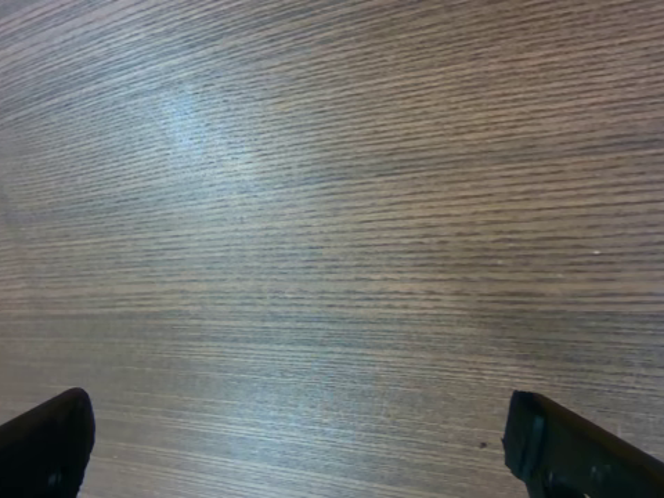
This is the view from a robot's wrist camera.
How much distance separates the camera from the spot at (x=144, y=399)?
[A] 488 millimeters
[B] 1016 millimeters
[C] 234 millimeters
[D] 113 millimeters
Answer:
[C] 234 millimeters
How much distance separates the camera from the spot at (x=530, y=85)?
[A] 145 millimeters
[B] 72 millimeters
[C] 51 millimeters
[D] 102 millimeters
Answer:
[A] 145 millimeters
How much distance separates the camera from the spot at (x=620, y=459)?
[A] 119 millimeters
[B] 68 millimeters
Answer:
[B] 68 millimeters
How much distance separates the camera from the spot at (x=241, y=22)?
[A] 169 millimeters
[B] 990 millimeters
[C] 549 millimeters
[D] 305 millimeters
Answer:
[A] 169 millimeters
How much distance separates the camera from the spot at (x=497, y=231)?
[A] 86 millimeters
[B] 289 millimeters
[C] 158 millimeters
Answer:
[C] 158 millimeters
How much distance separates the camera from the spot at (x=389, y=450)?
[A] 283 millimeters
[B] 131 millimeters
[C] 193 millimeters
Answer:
[C] 193 millimeters
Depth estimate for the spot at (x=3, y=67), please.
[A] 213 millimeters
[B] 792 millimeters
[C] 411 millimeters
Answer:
[A] 213 millimeters
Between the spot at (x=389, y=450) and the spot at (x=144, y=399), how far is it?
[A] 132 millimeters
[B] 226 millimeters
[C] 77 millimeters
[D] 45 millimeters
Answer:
[A] 132 millimeters
